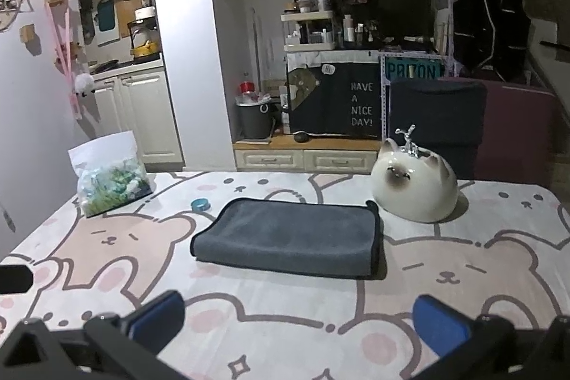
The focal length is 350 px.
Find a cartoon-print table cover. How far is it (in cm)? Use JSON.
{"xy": [513, 257], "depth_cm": 50.9}
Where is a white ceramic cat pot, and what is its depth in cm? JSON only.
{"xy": [415, 184], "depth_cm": 59.2}
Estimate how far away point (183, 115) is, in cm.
241.5
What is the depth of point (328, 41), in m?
2.075
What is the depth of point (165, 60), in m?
2.203
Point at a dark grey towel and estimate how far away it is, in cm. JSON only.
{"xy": [275, 235], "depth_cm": 60.1}
